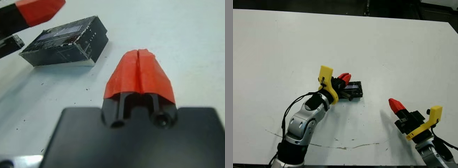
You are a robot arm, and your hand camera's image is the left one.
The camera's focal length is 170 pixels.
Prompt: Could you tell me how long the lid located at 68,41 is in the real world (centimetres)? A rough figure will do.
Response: 12 cm

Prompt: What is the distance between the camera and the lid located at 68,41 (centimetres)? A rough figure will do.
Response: 19 cm

